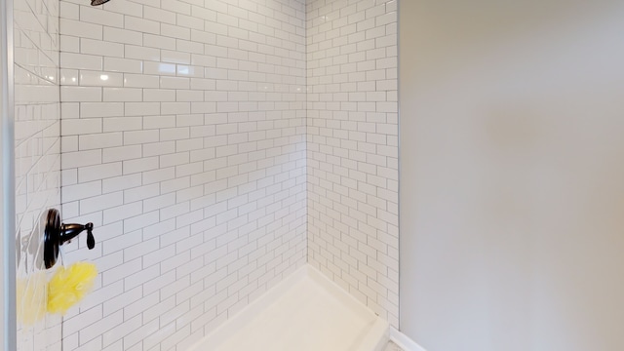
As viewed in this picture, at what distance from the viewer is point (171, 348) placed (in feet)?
4.74

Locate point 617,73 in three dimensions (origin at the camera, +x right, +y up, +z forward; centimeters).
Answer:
(98, 33, 89)

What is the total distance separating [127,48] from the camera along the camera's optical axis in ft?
3.93

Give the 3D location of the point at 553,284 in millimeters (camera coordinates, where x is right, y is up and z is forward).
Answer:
(938, -423, 1072)

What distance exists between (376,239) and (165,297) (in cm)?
123

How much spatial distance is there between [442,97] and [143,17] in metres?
1.44

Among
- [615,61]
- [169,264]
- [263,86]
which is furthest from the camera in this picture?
[263,86]

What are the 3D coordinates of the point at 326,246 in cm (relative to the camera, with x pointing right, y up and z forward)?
(11, -54, 212)

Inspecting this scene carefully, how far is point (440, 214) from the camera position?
1.41m

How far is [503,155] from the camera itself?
1160 mm

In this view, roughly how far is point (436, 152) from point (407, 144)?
0.18 meters

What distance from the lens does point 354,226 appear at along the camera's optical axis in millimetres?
1892

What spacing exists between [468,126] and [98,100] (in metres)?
1.60

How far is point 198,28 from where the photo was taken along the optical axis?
1.44 metres

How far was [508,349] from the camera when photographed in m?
1.22

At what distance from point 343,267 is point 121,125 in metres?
1.59

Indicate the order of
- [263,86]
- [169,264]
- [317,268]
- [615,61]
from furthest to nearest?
[317,268] → [263,86] → [169,264] → [615,61]

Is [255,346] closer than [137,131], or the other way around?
[137,131]

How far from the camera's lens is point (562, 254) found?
3.43 feet

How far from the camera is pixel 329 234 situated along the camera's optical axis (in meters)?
2.08

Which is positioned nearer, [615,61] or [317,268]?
[615,61]

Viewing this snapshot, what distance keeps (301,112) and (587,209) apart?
166 cm

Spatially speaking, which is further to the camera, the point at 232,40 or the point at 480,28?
the point at 232,40
